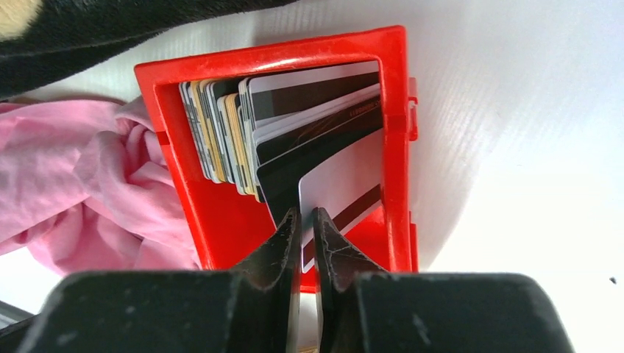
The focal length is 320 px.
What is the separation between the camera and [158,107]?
0.485 feet

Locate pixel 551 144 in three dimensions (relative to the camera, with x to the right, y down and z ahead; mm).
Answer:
(139, -19, 182)

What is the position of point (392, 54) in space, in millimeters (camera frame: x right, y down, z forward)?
(29, -44, 111)

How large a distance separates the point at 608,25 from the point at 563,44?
0.02 meters

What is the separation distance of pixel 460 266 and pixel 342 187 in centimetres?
13.9

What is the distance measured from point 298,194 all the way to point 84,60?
14.3 centimetres

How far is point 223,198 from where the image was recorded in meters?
0.18

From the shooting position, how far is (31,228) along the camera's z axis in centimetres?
25.8

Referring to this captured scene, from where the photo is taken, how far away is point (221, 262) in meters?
0.19

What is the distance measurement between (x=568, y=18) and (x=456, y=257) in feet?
0.52

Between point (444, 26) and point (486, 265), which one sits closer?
point (444, 26)

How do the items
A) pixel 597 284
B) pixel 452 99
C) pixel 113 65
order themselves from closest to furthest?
1. pixel 452 99
2. pixel 597 284
3. pixel 113 65

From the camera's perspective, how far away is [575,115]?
0.567ft

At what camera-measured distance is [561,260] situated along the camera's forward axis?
21.0 cm

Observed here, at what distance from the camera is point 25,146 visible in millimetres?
257

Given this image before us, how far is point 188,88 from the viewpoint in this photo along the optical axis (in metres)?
0.15

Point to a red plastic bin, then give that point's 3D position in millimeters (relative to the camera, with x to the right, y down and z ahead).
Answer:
(221,213), at (-51, 21, 183)
